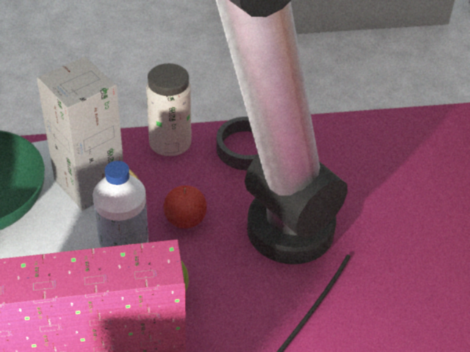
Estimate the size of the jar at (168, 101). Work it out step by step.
Actual size ≈ 14.1 cm
Opposite edges: (168, 63), (168, 155)
Size in the image = 155 - 63 = 92 px
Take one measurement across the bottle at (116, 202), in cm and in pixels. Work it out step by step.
Actual size ≈ 6.6 cm
Opposite edges: (94, 205), (145, 200)
Size in the image = √((145 - 94)² + (205 - 200)²) = 51 px
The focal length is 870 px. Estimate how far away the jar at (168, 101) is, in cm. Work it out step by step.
Depth = focal length × actual size / size in the image = 870 × 14.1 / 92 = 133.3 cm
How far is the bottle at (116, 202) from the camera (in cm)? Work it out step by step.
Depth = focal length × actual size / size in the image = 870 × 6.6 / 51 = 112.6 cm
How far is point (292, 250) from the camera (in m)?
1.146
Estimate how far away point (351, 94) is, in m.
2.595
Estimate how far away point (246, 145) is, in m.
1.325
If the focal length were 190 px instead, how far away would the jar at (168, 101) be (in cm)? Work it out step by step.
Depth = focal length × actual size / size in the image = 190 × 14.1 / 92 = 29.1 cm
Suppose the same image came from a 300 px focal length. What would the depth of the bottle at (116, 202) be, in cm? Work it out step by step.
Depth = focal length × actual size / size in the image = 300 × 6.6 / 51 = 38.8 cm
